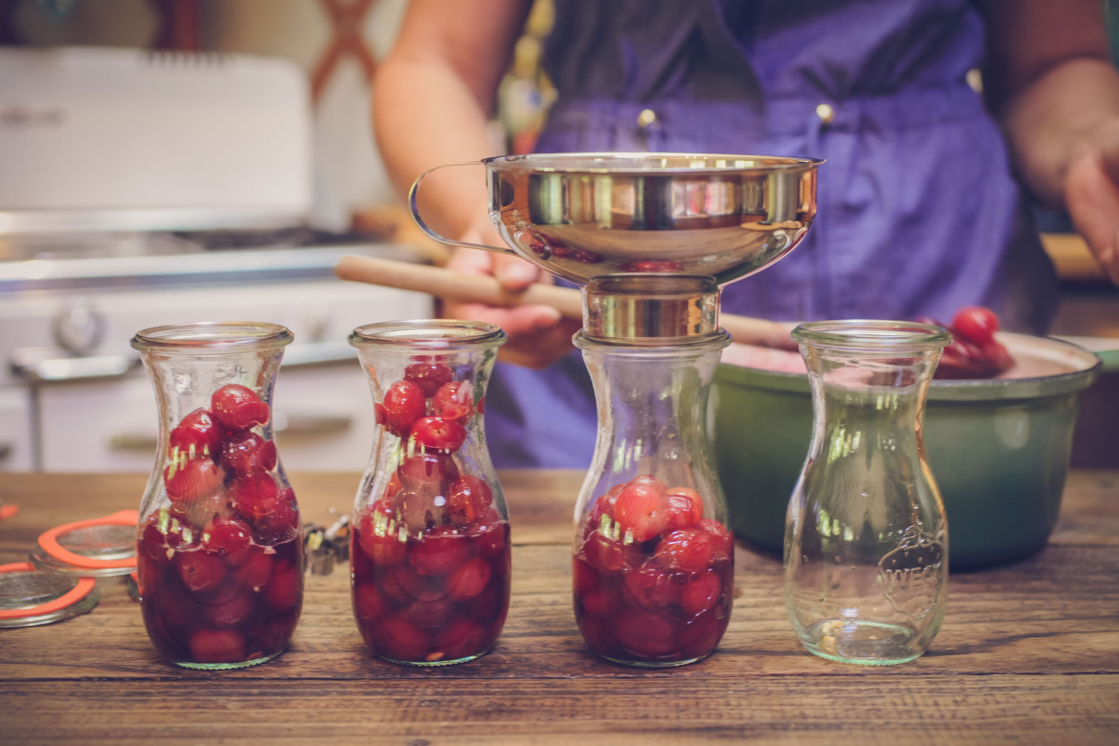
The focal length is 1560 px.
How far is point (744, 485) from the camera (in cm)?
80.9
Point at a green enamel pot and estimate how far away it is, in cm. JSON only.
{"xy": [962, 446], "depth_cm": 76.1}
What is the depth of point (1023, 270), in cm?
111.6
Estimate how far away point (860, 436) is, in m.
0.681
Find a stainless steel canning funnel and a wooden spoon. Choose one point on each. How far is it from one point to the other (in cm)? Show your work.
Stainless steel canning funnel: pixel (645, 210), depth ≈ 61.3 cm
Wooden spoon: pixel (530, 295), depth ≈ 83.9 cm
Offset in the image plane ≈ 5.4 cm
Depth offset = 83.9 − 61.3 = 22.6 cm
Distance = √(offset in the image plane² + depth offset²) = √(5.4² + 22.6²) = 23.2 cm
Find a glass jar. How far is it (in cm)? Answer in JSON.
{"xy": [216, 498], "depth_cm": 65.2}
